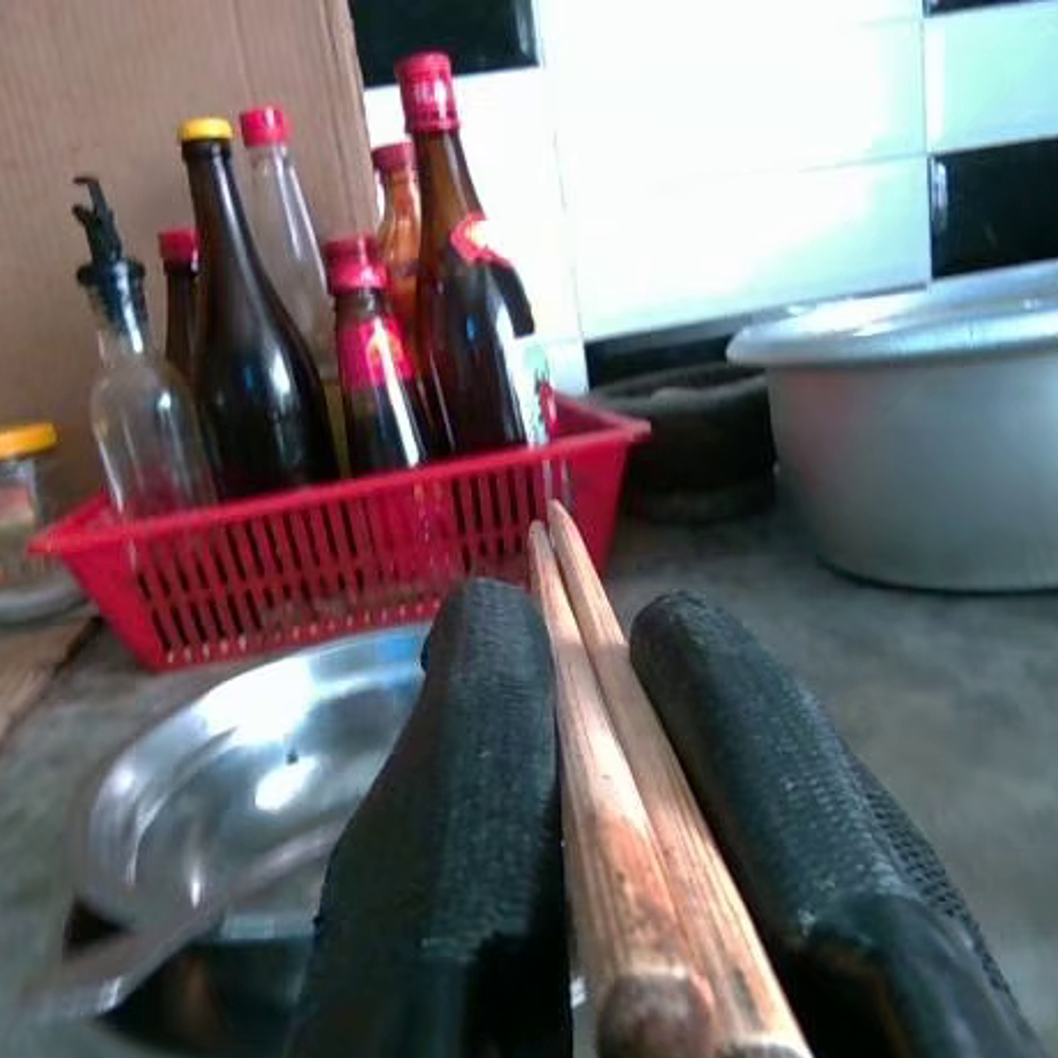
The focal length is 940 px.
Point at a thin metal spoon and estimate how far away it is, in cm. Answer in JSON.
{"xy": [102, 976], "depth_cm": 15.6}
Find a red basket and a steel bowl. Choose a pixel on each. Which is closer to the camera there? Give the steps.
Red basket: pixel (265, 573), depth ≈ 46.1 cm
Steel bowl: pixel (281, 748), depth ≈ 30.0 cm
Comparison: 30.0 < 46.1
Answer: steel bowl
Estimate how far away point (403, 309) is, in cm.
50.5
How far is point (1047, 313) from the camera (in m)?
0.343
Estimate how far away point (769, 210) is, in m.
0.696
